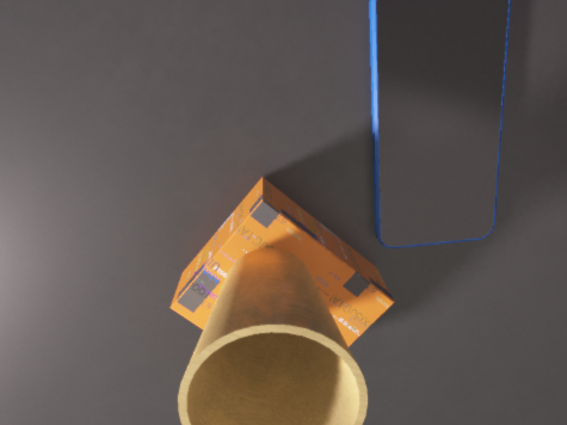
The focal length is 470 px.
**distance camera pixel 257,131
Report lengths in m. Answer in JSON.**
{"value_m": 0.269}

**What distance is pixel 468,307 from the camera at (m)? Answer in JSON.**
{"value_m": 0.313}

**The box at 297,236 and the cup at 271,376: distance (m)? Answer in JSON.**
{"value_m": 0.070}

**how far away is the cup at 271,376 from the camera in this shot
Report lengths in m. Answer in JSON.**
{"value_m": 0.220}

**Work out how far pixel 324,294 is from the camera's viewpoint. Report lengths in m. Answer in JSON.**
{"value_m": 0.254}

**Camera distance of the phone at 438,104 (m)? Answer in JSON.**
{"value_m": 0.261}

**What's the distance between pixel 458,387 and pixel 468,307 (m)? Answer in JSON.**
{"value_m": 0.066}

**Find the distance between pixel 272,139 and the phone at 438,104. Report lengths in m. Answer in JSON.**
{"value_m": 0.094}

